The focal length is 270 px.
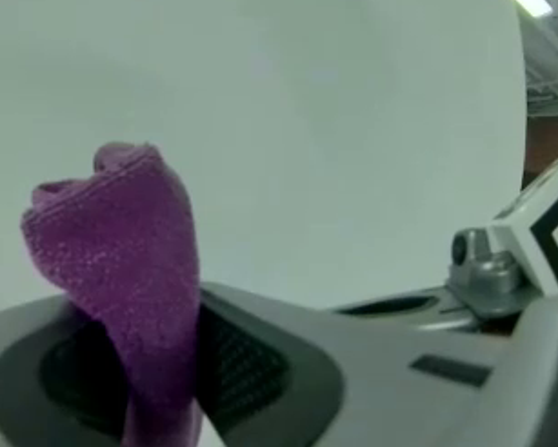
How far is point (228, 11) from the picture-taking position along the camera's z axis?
35.1 centimetres

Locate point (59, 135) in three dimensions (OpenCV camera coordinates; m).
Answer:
(-0.318, -0.120, 0.303)

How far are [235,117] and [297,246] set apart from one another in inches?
9.51

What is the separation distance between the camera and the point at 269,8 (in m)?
0.38

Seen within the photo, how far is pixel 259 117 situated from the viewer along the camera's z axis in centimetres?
42.0

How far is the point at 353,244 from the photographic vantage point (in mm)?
552

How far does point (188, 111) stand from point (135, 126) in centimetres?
8.5

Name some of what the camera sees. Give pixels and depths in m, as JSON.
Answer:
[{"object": "cloth", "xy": [120, 275], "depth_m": 0.070}]

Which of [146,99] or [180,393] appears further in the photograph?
[146,99]

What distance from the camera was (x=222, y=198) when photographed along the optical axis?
0.43 meters

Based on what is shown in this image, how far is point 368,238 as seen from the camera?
564 millimetres

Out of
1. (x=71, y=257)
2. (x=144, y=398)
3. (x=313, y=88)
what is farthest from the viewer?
(x=313, y=88)

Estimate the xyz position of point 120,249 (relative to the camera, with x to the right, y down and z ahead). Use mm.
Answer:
(-42, 9, 69)

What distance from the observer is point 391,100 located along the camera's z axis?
1.676ft

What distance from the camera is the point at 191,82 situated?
36.3 cm

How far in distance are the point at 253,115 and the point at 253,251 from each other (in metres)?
0.22

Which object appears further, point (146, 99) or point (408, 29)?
point (408, 29)

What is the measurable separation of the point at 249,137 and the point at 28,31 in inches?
15.95
